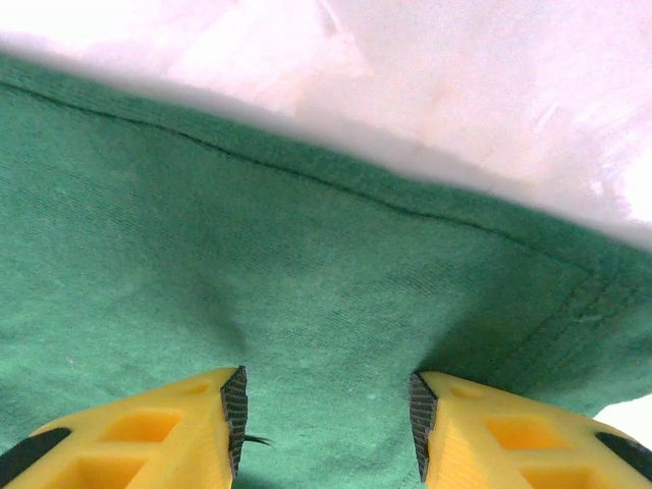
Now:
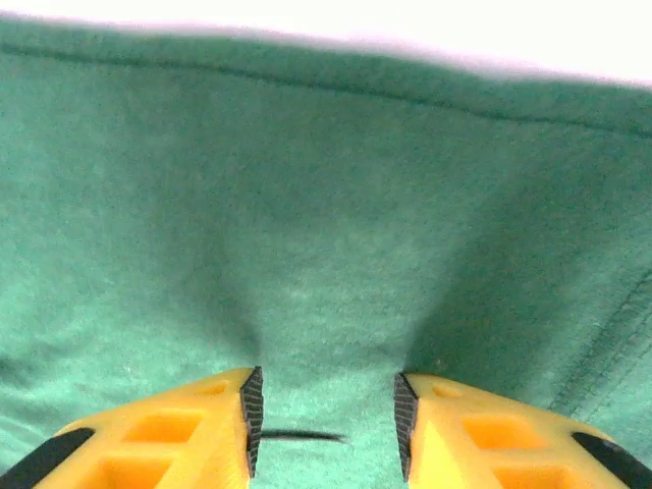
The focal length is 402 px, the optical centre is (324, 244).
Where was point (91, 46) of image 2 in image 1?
moved
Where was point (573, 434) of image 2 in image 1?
on the gripper
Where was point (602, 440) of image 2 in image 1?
on the gripper
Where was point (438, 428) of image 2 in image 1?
on the gripper
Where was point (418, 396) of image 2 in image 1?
on the gripper
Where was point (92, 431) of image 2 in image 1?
on the gripper
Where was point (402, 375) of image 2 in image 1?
on the gripper
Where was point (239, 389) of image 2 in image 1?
on the gripper
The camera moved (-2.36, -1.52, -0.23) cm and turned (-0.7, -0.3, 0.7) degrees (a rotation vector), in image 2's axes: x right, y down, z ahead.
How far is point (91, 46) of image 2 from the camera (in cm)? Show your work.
Match in image 1: it moved, so can't triangulate
Estimated depth ≈ 6.1 cm
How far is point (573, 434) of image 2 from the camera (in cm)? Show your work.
Match in image 1: it moves with the camera, so can't triangulate
Estimated depth ≈ 6.2 cm
